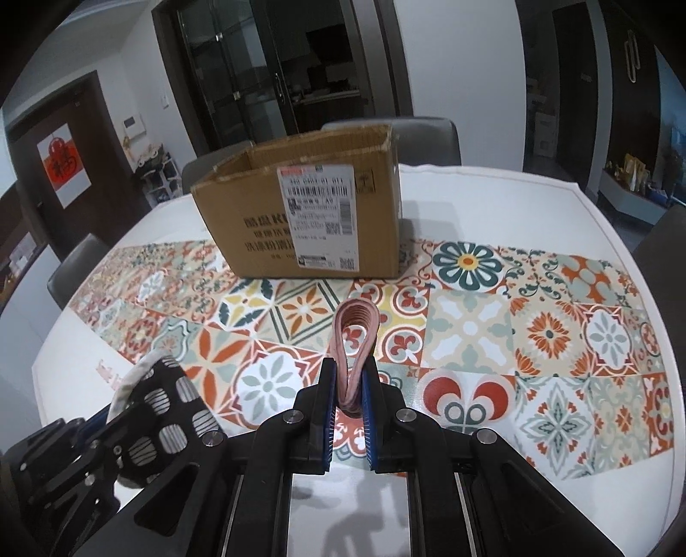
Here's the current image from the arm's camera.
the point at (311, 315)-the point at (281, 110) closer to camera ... The point at (311, 315)
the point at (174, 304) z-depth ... 35.8 cm
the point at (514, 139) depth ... 95.4 cm
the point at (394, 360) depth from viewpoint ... 23.2 cm
